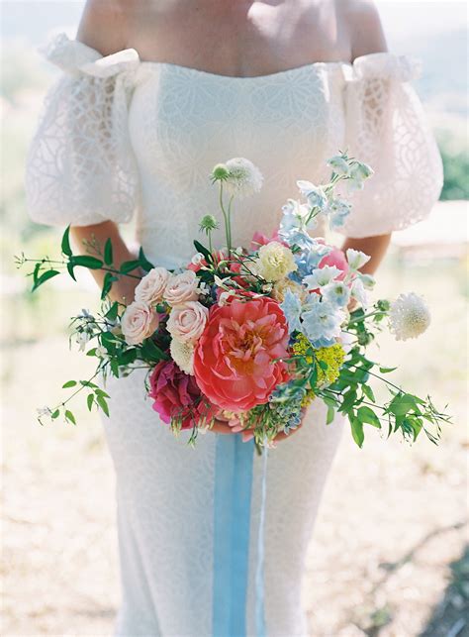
How far is the lace sleeve at pixel <84, 141> to the bridal bouquet at pixel <252, 322>, in metres? No need to be exact. Reply in plain English.
=> Straight line: 0.5 metres.
what is distance of the bridal bouquet at pixel <252, 322> to the camera
I need it in metres. No need to be exact. Reply in plain English.
=> The depth is 1.3 metres.
Is the camera more than 0.8 metres away from the spot at pixel <253, 7>? Reply YES or NO.
=> YES
Please give distance of the spot at pixel <366, 30> from the spot at pixel <118, 354>. I need it in metres. No need to be exact. Reply in plain English.
=> It's about 0.6 metres.
depth of the lace sleeve at pixel <84, 141>
I need it in metres. No need to be exact. Reply in plain English.
=> The depth is 1.7 metres.
Estimate the camera's range to the spot at pixel <260, 222>. I need it in metres. No need to be exact. Reply in plain English.
=> Close to 1.7 metres.
Depth of the spot at pixel <118, 354> from the viewer, in metres? No need to be exact. Reply in plain English.
=> 1.5 metres.
Along the viewing direction, how far away is the spot at pixel <366, 30>, in metres? No need to be exact. Reply in plain English.
=> Estimated at 1.7 metres.
